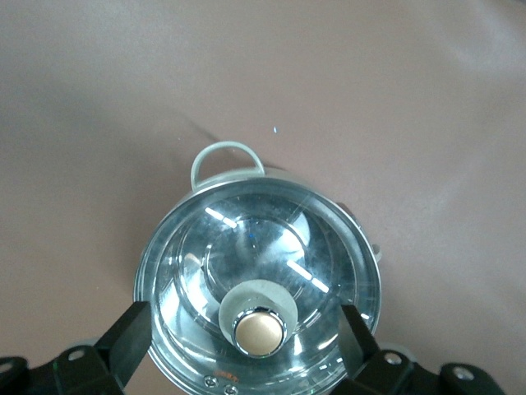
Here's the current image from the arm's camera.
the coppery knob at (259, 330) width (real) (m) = 0.04
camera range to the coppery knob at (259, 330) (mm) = 249
